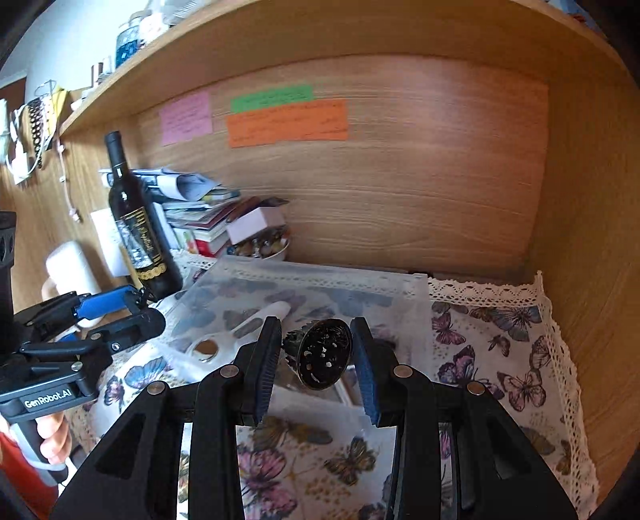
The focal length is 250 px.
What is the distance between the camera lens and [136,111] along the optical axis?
0.345m

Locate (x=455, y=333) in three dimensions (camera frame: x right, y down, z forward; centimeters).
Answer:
(17.2, 8.4, 25.9)

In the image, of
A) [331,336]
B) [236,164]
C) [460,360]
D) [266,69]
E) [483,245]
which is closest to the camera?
[331,336]

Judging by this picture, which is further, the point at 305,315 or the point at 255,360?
the point at 305,315

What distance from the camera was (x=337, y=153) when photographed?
0.339m

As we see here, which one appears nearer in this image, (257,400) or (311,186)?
(257,400)

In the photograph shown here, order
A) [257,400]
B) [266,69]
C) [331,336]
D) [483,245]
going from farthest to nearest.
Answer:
[483,245]
[266,69]
[331,336]
[257,400]

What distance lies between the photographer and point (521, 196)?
26.8 cm

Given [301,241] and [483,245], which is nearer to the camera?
[483,245]

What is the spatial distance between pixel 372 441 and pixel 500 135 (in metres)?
0.405

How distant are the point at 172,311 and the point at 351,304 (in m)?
0.263

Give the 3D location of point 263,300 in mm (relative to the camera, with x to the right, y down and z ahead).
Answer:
(-73, 51, 344)

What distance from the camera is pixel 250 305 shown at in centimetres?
33.6

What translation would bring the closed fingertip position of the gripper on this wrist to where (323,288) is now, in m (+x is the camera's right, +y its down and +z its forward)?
(0.011, -0.003, 0.225)

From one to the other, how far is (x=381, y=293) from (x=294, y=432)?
216 millimetres

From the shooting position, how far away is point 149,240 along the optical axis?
0.316m

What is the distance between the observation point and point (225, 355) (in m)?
0.224

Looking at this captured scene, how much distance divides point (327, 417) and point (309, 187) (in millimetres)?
325

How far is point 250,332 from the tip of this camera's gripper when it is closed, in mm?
158

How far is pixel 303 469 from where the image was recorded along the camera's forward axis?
154mm

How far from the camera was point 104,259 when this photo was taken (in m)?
0.369

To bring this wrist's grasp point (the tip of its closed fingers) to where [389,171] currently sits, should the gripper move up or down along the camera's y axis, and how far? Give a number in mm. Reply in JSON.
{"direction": "up", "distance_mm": 173}

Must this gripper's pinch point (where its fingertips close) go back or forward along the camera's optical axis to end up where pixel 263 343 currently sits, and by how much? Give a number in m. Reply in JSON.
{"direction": "back", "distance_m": 0.037}

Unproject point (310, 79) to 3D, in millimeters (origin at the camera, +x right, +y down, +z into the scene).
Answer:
(-6, -267, 282)

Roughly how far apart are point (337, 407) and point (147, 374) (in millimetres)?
232

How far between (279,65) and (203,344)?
38.8 cm

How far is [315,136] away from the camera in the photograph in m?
0.333
